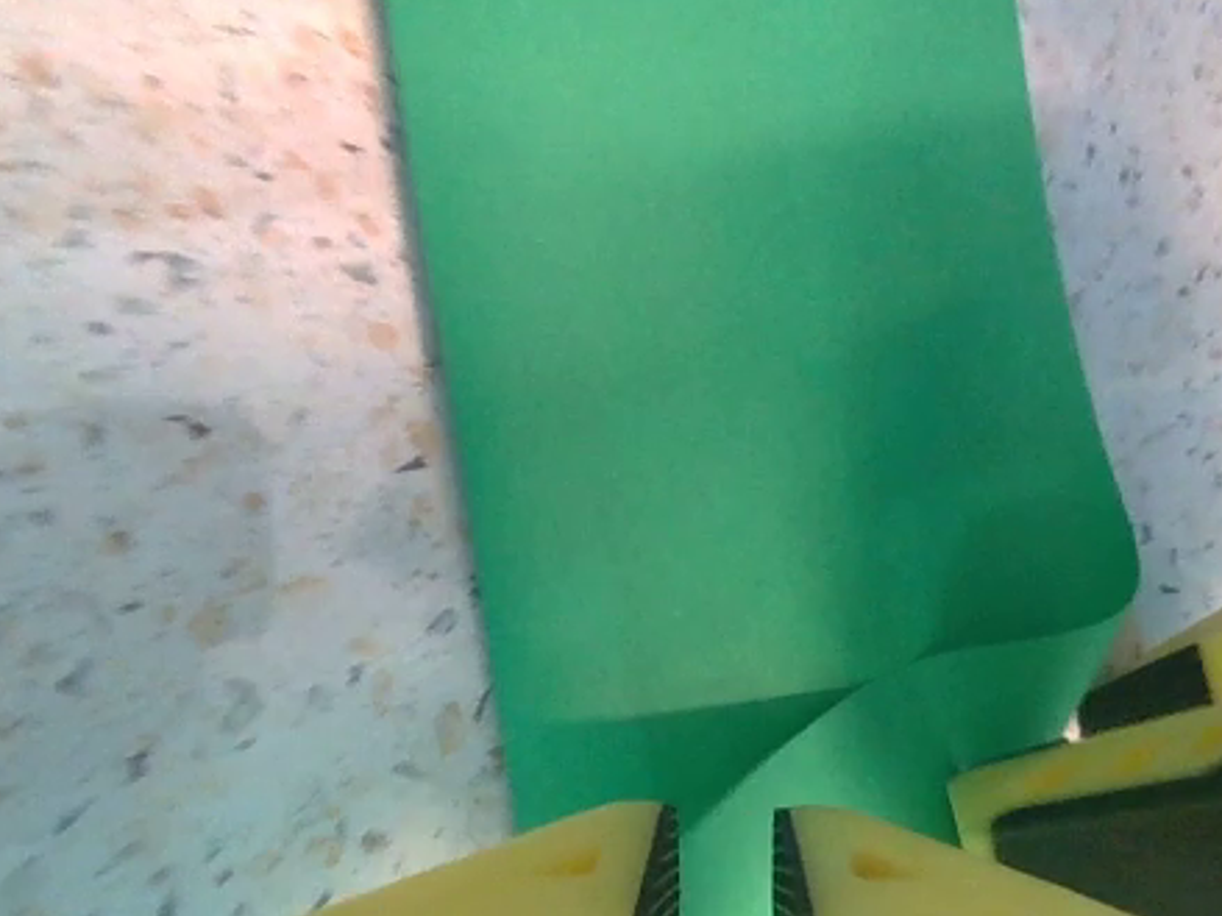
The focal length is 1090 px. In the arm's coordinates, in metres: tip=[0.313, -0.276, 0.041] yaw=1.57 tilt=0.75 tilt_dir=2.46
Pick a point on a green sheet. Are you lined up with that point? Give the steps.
Green sheet: pixel (803, 544)
Where the gripper would land, going straight down: (581, 785)
Offset right in the image ≈ 0.030 m
Offset up in the image ≈ 0.027 m
Image right, in the arm's axes = (cos(yaw), sin(yaw)) = (cos(1.57), sin(1.57)) = (0.001, 1.000)
Image up, in the arm's axes = (-sin(yaw), cos(yaw)) = (-1.000, 0.001)
Move = offset right × image right + offset up × image up = 0.030 × (0.001, 1.000) + 0.027 × (-1.000, 0.001) = (-0.027, 0.030) m
New position = tip + move = (0.313, -0.276) + (-0.027, 0.030) = (0.286, -0.246) m
Distance to move = √((-0.027)² + 0.030²) = 0.040 m
Lined up (within 0.02 m)? 0.040 ≥ 0.02, so no
